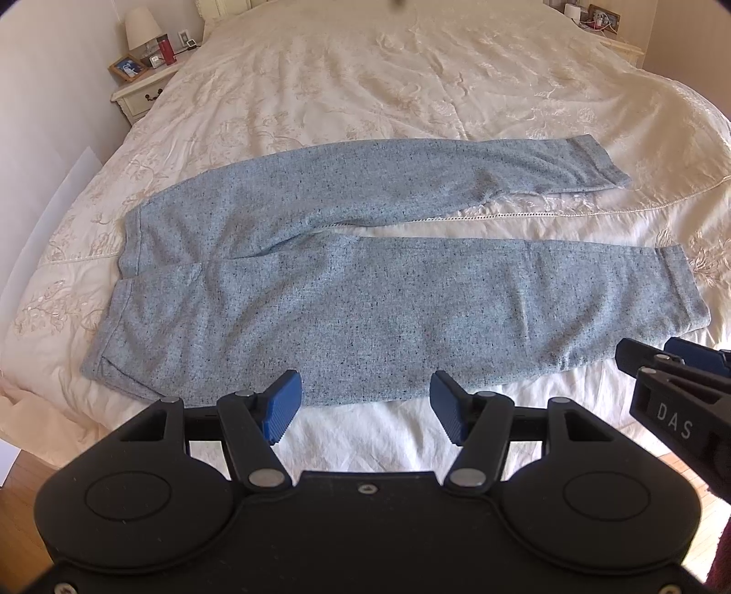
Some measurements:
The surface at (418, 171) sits 50 centimeters from the camera.
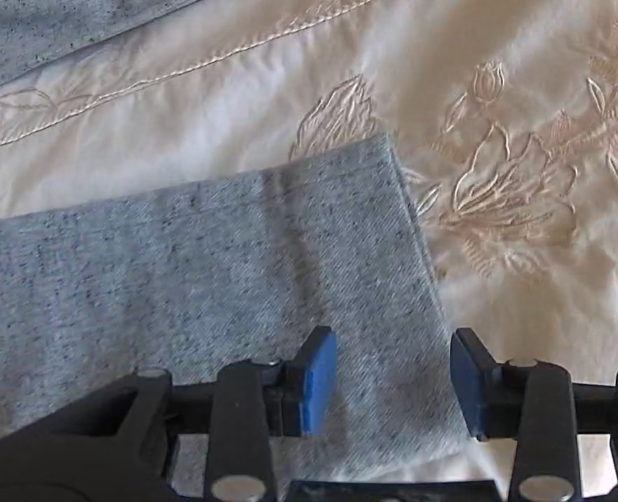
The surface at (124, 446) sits 7 centimeters from the camera.
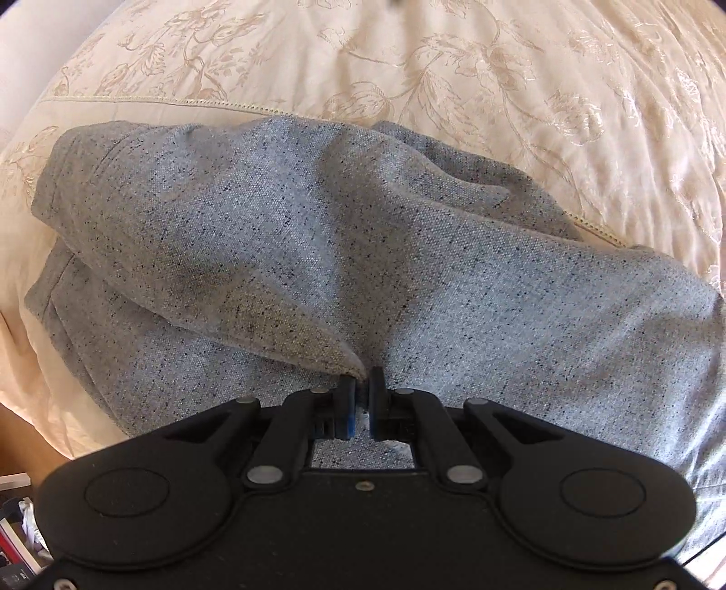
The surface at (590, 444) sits 6 centimeters from the camera.
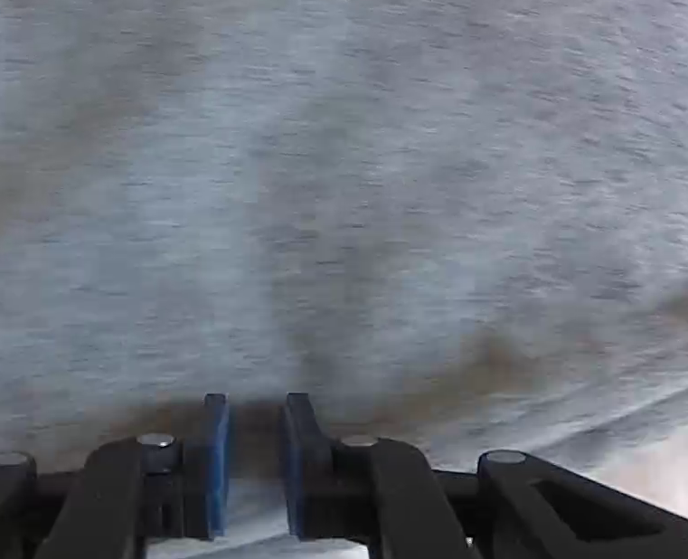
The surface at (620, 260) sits 17 centimeters from the camera.
